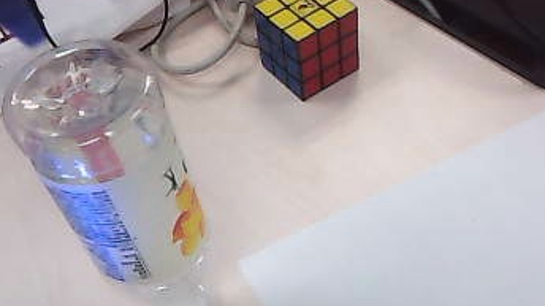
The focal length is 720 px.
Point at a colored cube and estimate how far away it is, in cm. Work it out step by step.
Pixel: (306, 22)
Edge pixels: (261, 61), (358, 10)
Span in the image = √((358 - 261)² + (61 - 10)²) = 110 px
Real span ≈ 8.9 cm
Depth = focal length × real span / span in the image = 720 × 8.9 / 110 = 58.3 cm
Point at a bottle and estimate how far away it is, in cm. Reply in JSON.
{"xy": [84, 113], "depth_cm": 29.0}
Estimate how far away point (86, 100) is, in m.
0.293
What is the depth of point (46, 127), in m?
0.288
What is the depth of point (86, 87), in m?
0.295
